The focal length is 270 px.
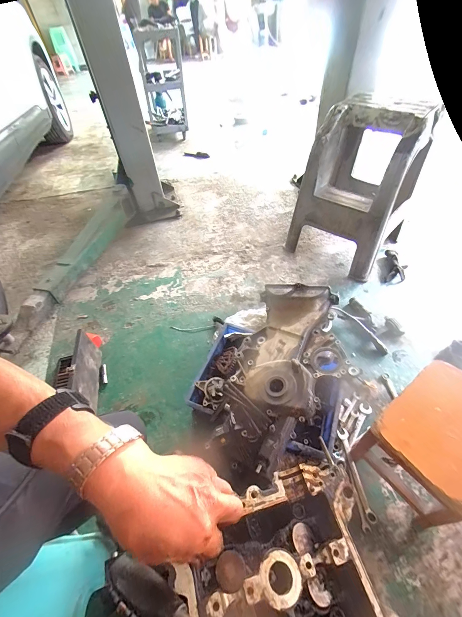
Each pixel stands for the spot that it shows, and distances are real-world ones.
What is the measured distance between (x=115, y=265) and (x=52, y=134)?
5.156 feet

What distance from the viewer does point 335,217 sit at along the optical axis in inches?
46.64

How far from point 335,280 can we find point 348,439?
698 millimetres

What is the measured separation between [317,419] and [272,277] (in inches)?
25.82

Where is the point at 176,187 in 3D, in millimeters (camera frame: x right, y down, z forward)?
(-391, -863, 1931)

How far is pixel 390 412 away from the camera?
0.656m

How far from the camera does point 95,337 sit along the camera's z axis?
3.539 ft

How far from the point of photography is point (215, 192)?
1.858 metres

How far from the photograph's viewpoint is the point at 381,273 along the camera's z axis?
1.227 m

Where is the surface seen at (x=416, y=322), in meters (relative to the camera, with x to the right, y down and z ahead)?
(0.747, 0.055, 1.092)

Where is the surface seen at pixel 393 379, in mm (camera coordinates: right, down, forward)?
(553, 241, 925)

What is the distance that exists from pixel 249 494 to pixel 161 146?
8.557 ft

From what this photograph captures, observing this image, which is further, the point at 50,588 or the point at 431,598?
the point at 431,598

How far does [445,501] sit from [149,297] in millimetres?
1150

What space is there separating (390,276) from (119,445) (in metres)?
1.296

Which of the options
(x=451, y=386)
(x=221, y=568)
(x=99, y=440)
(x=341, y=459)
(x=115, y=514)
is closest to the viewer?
(x=115, y=514)

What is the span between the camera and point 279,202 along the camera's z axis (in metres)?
1.694

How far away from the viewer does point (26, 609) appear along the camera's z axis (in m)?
0.431

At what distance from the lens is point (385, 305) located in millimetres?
1140

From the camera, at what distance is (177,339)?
1.084 m

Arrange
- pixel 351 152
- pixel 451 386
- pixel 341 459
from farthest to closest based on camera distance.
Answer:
pixel 351 152, pixel 341 459, pixel 451 386

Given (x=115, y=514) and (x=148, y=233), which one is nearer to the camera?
(x=115, y=514)

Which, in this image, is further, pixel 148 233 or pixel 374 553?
pixel 148 233
